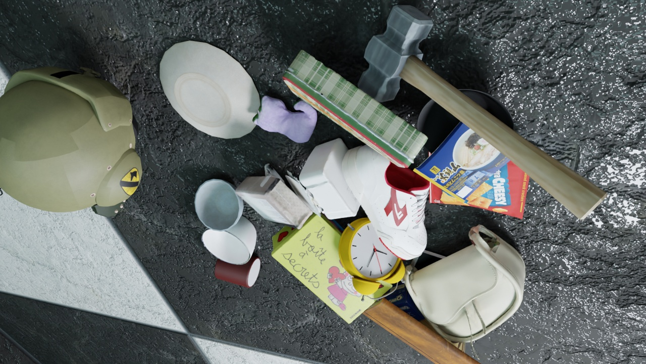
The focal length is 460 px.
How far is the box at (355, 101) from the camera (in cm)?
63.9
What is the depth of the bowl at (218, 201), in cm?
93.8
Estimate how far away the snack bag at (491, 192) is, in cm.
70.4
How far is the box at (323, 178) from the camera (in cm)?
78.5
